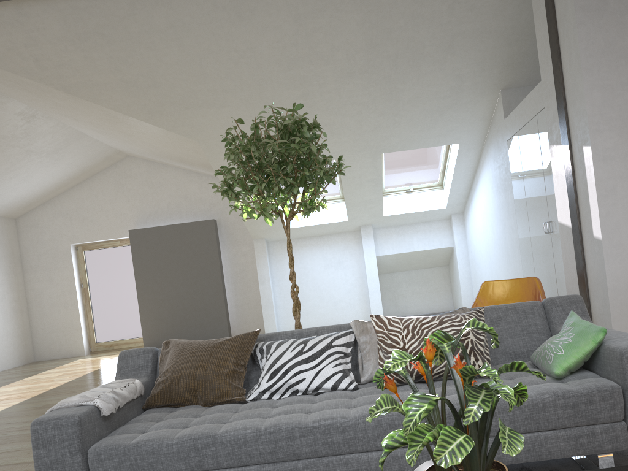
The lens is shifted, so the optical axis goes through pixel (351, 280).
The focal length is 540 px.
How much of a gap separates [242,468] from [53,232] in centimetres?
1000

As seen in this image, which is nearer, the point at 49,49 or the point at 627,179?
the point at 627,179

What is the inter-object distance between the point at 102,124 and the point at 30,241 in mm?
4482

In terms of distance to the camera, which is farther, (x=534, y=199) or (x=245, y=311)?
(x=245, y=311)

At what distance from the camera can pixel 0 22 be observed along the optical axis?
4774 mm

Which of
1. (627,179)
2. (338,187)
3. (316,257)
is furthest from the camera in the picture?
(316,257)

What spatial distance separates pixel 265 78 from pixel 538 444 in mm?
4883

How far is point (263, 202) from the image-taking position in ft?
11.2

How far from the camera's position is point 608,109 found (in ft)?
12.6

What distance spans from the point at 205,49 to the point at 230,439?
4.40m

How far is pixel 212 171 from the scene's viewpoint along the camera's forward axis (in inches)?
374

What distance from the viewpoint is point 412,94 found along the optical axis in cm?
625

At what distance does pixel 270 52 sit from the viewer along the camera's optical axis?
543 cm

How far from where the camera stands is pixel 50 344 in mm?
10473

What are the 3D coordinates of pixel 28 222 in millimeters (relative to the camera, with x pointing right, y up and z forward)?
(-6200, 1108, 10443)

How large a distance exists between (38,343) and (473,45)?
373 inches

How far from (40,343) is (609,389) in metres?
10.9

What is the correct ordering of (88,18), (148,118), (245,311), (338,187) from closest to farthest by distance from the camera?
(88,18), (148,118), (338,187), (245,311)

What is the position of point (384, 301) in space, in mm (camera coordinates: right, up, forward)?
(617, -394, 10318)

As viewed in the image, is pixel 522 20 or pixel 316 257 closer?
pixel 522 20

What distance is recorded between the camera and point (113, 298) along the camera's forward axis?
10642 millimetres

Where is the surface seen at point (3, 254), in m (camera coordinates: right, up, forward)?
(-6.37, 0.48, 9.97)

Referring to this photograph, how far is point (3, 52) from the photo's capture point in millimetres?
5075
